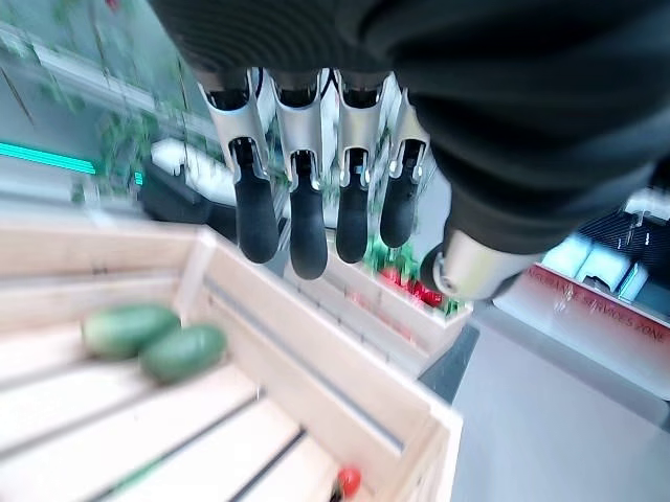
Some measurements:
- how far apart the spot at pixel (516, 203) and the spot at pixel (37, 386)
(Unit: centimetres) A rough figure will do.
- 40 centimetres
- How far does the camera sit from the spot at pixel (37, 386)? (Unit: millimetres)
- 294 millimetres
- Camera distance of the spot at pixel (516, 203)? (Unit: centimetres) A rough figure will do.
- 7 centimetres
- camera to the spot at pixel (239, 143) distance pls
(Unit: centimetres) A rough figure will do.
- 13 centimetres
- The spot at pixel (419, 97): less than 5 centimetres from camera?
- nope
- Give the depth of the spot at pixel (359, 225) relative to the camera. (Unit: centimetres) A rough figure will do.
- 17 centimetres
